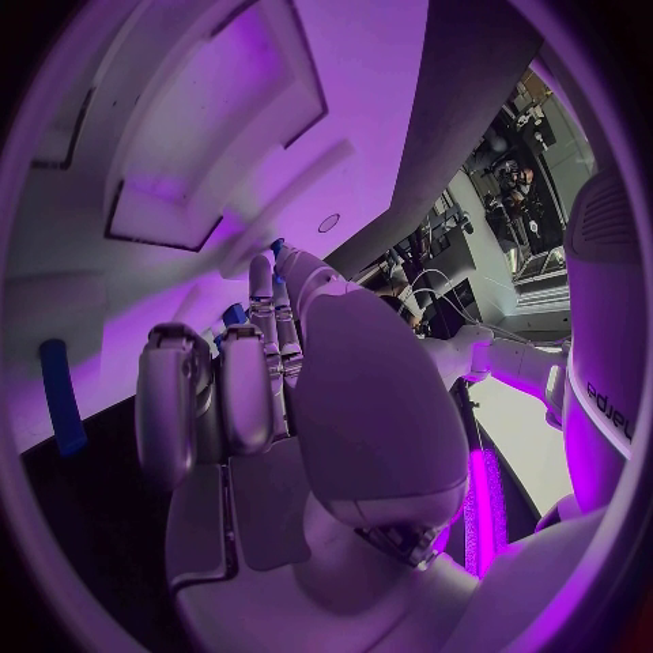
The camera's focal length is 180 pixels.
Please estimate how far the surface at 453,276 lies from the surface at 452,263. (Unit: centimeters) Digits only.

9.1

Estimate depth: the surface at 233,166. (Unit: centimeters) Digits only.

5.0

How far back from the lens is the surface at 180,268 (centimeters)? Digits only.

8.7

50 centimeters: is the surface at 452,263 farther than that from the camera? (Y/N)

Y.

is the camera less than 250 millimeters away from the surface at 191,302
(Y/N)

Y.

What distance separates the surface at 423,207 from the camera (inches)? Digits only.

13.8

